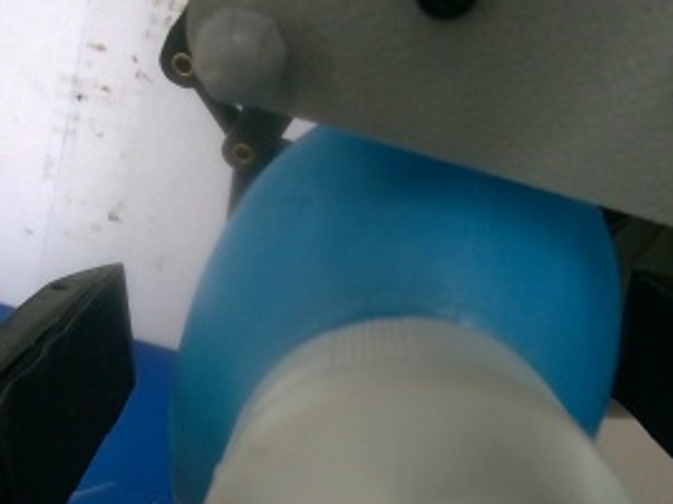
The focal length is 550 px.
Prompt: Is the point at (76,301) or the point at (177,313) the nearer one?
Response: the point at (76,301)

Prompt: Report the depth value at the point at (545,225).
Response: 72 mm

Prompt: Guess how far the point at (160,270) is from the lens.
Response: 358 mm

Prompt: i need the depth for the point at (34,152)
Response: 338 mm

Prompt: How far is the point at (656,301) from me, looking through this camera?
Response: 86 mm

